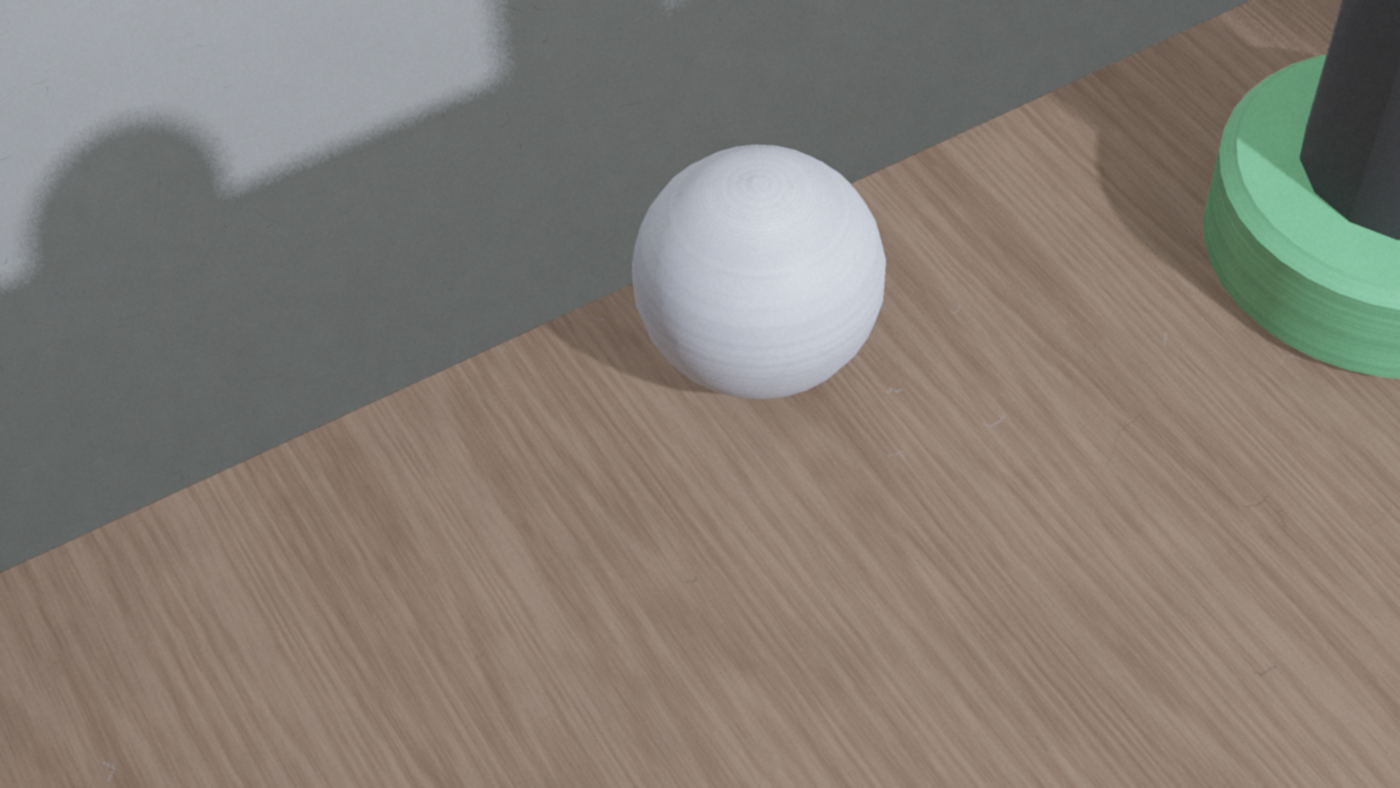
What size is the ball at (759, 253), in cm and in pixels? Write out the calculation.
Real size ≈ 6.5 cm
Edge pixels: (759, 145), (759, 398)
Size in the image = 398 - 145 = 253 px
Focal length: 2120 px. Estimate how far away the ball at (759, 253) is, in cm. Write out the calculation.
Distance from the camera = focal length · real size / size in the image = 2120 · 6.5 / 253 = 54.5 cm
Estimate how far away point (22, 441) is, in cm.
99.9
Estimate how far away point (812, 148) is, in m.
1.17
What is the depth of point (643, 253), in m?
0.55
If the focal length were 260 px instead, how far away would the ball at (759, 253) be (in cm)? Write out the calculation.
Distance from the camera = focal length · real size / size in the image = 260 · 6.5 / 253 = 6.7 cm
